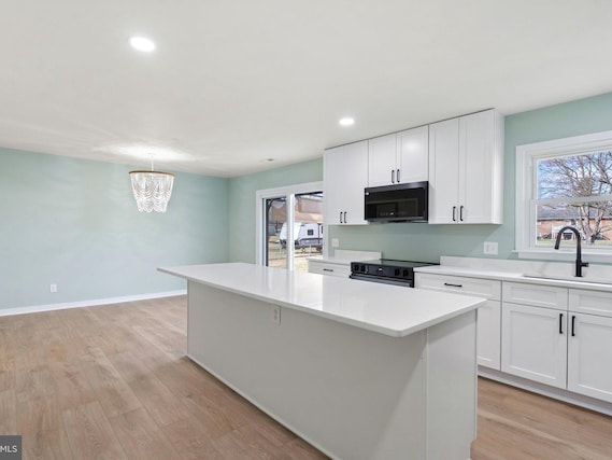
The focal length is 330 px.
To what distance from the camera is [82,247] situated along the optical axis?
5002mm

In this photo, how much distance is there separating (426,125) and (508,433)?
2651 millimetres

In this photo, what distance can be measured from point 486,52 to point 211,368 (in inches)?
120

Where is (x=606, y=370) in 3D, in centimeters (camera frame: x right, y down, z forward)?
(198, 93, 231)

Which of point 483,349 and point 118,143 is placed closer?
point 483,349

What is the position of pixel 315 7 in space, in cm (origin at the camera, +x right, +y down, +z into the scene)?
(4, -110, 166)

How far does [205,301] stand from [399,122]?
8.31 feet

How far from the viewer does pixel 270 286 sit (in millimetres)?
2130

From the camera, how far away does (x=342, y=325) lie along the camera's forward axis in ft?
5.73

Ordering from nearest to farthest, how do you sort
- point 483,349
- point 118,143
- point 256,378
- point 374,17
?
point 374,17
point 256,378
point 483,349
point 118,143

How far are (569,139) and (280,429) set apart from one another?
3165 millimetres

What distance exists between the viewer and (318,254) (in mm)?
5307

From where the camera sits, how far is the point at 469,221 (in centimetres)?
317

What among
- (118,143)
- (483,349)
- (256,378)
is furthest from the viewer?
(118,143)

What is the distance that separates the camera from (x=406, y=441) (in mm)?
1505

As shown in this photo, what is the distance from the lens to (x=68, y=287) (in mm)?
4897

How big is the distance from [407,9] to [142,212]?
517 centimetres

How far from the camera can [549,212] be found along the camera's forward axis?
10.0 ft

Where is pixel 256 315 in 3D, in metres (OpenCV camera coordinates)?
(-0.35, 0.60, 2.33)

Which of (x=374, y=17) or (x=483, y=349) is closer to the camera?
(x=374, y=17)

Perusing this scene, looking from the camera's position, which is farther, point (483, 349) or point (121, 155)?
point (121, 155)

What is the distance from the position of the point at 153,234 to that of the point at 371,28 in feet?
16.7

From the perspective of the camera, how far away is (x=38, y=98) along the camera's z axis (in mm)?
2687
